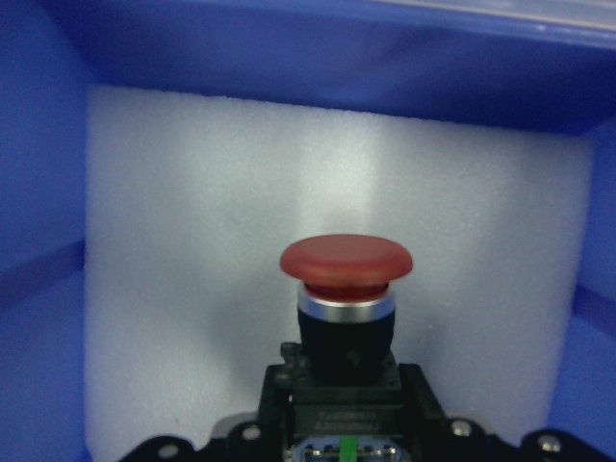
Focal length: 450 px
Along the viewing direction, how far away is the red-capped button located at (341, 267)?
around 13.1 centimetres

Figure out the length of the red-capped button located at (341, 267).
around 4.1 centimetres

